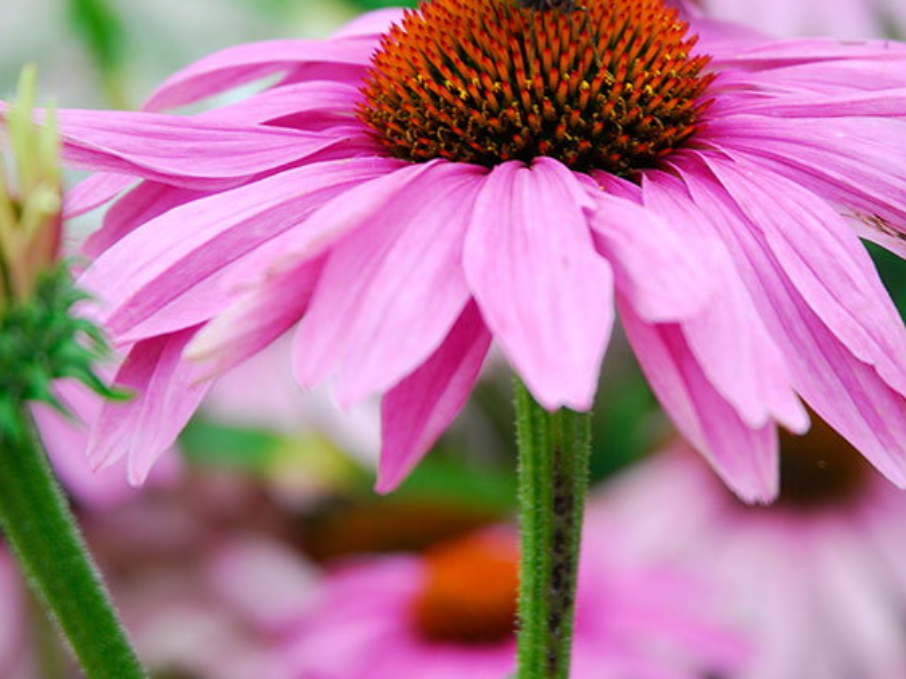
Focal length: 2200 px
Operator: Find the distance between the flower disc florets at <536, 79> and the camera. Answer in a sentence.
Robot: It's 207 mm away.
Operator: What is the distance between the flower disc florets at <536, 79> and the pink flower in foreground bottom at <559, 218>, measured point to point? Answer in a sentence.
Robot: I'd say 26 mm.
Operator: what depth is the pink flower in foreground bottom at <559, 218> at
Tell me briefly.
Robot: Looks like 185 mm.
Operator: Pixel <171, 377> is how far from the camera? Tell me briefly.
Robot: Close to 190 mm.
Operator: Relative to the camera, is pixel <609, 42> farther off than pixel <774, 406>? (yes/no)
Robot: Yes
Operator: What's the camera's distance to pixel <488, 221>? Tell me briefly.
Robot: About 187 mm.
